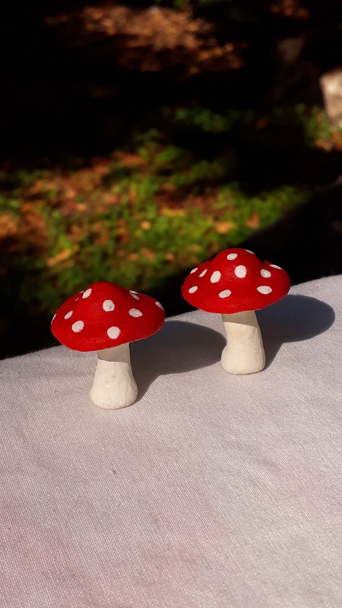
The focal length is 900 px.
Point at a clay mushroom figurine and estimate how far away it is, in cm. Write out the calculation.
Location: (108, 335)
Edges: (102, 280), (116, 408)
Apparent span = sqrt((116 - 102)**2 + (408 - 280)**2) = 129 px
True span ~ 4.6 cm
Depth = focal length * true span / apparent span = 900 * 4.6 / 129 = 32.1 cm
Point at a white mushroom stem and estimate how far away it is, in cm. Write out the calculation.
Location: (114, 379)
Edges: (112, 409), (116, 346)
Apparent span = sqrt((116 - 112)**2 + (409 - 346)**2) = 63 px
True span ~ 2.4 cm
Depth = focal length * true span / apparent span = 900 * 2.4 / 63 = 34.3 cm
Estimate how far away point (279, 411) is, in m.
0.330
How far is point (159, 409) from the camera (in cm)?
33.4
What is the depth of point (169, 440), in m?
0.319
